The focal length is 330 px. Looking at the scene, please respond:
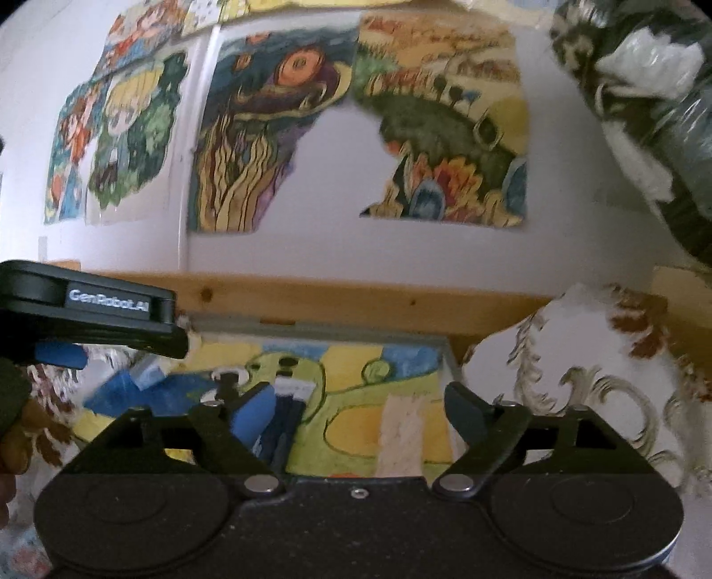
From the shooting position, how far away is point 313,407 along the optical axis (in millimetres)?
324

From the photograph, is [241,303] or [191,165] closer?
[241,303]

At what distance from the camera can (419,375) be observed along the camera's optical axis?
0.370 m

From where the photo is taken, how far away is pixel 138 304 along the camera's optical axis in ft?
0.353

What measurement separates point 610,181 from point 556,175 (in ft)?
0.353

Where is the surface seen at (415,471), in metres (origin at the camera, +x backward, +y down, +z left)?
(-0.213, 0.116, -0.039)

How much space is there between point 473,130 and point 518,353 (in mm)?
325

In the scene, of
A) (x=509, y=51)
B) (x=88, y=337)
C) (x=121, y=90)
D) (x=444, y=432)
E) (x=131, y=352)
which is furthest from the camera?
(x=121, y=90)

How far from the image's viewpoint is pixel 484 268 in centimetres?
45.0

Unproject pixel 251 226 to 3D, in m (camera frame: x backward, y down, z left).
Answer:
(-0.483, -0.123, 0.166)

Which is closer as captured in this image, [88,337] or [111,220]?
[88,337]

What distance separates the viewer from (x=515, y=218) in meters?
0.431

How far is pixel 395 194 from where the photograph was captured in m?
0.450

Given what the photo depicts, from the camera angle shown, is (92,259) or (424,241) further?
(92,259)

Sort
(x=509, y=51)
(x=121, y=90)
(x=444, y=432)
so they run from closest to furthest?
(x=444, y=432), (x=509, y=51), (x=121, y=90)

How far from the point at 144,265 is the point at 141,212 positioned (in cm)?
10.0

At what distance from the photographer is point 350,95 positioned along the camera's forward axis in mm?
427

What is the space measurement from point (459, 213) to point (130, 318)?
0.429 meters

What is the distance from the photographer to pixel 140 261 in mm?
520

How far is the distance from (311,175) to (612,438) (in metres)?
0.477

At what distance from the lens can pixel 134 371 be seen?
0.312 m

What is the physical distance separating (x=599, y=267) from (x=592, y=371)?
31.1cm

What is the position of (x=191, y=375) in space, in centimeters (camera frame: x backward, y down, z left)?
(-36.4, 8.4, 20.6)
